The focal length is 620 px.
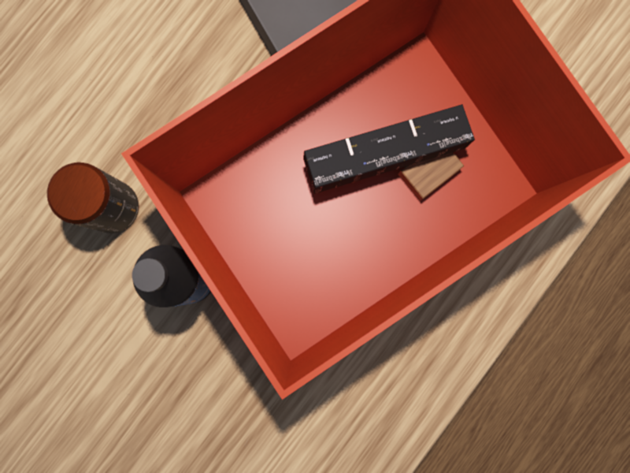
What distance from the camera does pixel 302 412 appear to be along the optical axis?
2.474 feet

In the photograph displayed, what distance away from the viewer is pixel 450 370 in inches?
29.93

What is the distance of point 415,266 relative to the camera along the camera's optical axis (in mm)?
767

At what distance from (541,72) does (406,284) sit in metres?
0.273

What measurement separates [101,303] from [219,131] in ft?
0.906

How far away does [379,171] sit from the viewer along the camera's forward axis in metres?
0.724

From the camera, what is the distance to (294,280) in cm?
76.4

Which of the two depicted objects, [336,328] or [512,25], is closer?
[512,25]

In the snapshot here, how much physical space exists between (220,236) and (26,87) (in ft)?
1.017

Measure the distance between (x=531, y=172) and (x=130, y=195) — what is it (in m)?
0.482

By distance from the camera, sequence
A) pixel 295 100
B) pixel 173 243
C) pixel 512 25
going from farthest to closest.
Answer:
pixel 173 243
pixel 295 100
pixel 512 25

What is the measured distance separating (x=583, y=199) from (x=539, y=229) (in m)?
0.068

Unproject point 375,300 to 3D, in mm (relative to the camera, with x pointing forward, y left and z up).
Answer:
(763, -74, -79)

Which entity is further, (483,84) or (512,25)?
(483,84)

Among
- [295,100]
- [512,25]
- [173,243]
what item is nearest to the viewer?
[512,25]

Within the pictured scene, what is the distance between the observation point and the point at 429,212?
772 mm

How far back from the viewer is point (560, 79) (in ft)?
1.893

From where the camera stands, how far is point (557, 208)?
55.5 centimetres

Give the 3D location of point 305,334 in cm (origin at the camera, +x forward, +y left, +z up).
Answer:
(75.9, 1.2, -12.0)

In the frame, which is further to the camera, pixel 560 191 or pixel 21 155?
pixel 21 155

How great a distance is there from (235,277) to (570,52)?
0.512 m

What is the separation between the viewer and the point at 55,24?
78.8 cm

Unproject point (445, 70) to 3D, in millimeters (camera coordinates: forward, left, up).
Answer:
(787, -165, 210)
